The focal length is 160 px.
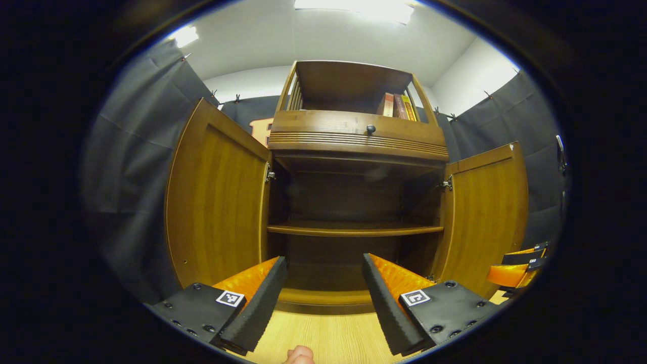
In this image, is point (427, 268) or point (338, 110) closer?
point (427, 268)

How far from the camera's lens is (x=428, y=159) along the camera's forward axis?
1.325ft

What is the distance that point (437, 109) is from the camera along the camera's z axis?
1106 mm

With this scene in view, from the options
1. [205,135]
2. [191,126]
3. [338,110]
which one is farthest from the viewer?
[338,110]

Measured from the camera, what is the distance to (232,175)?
26.8 cm

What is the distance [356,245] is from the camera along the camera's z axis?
2.301 feet

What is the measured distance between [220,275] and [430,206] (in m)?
0.646

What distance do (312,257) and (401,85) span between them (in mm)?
1118

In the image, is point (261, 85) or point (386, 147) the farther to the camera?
point (261, 85)

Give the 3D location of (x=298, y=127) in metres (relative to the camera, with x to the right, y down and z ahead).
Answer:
(-0.067, -0.186, 0.437)

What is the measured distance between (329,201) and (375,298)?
638mm

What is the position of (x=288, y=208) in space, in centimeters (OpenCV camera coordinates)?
(-14.9, 12.0, 70.2)

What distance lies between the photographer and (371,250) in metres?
0.702

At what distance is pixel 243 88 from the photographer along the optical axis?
64.86 inches

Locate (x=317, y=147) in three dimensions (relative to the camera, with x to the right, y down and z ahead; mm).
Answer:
(-11, -112, 422)

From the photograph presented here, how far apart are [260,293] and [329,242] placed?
0.662 m

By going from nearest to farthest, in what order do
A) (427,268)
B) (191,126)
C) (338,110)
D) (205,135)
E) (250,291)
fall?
(250,291) → (191,126) → (205,135) → (427,268) → (338,110)

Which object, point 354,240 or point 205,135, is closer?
point 205,135

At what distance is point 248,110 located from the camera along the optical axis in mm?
1060

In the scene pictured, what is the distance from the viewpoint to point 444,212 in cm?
39.6

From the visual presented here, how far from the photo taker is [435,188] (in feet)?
1.511

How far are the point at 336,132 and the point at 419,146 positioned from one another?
0.257 metres

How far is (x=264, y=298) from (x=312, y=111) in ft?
1.662
